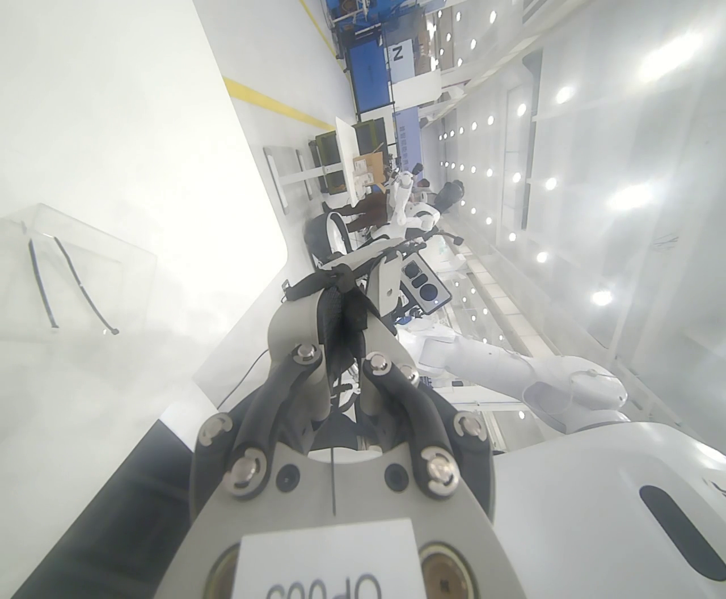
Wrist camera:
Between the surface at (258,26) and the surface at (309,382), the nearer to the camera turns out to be the surface at (309,382).
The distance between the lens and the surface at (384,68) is 4.86 m.
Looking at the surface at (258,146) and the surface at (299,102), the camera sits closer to the surface at (258,146).
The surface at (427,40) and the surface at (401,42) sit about 0.76 m from each other.
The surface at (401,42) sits 4.79 m from the camera.
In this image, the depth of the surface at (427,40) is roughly 5.10 m.
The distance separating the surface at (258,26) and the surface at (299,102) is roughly 0.72 m.
